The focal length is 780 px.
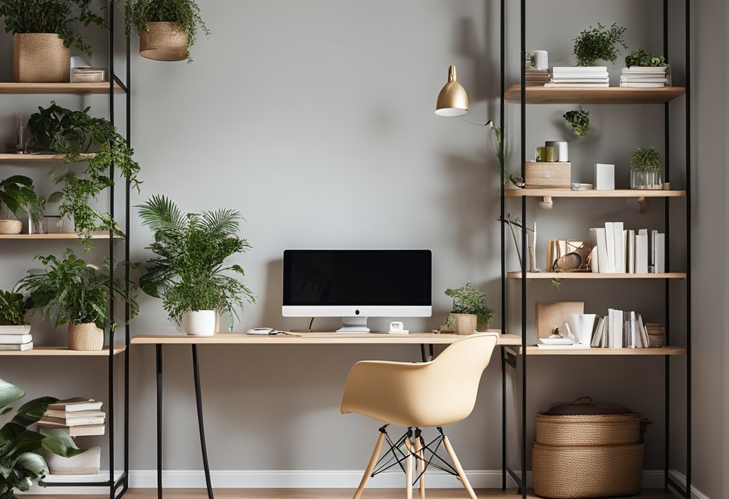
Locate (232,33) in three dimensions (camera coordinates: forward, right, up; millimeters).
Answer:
(4048, -694, 1132)

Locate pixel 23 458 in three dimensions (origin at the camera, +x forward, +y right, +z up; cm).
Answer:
(295, -132, -81)

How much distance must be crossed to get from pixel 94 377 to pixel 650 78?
3181mm

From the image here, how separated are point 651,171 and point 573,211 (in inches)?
17.4

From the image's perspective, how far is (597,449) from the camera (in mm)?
3812

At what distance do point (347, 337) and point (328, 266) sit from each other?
416 mm

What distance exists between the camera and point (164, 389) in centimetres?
402

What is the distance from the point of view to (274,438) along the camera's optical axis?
404cm

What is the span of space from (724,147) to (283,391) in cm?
241

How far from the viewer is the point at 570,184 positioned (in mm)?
3879

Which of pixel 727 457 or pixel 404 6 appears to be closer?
pixel 727 457

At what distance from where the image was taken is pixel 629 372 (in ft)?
13.6

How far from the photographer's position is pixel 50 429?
3439 mm

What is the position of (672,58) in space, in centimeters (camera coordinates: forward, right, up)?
(411, 160, 99)

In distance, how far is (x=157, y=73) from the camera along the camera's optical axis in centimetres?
404

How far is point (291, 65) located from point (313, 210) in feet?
2.53

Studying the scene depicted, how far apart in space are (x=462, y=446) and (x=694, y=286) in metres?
1.41

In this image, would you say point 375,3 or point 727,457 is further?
point 375,3

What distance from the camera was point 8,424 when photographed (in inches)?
120

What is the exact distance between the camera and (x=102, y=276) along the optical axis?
3870 mm
